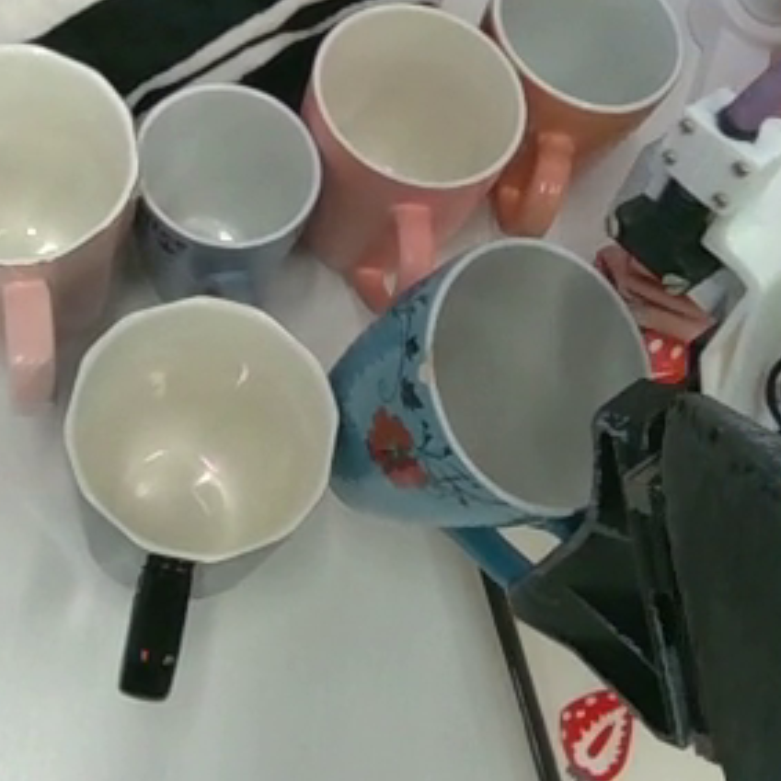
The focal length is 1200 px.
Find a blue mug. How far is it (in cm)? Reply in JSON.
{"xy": [476, 376], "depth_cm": 40.7}
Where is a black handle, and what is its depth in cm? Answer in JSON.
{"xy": [166, 578], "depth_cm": 34.7}
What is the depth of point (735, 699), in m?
0.12
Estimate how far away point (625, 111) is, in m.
0.46
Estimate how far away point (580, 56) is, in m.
0.51
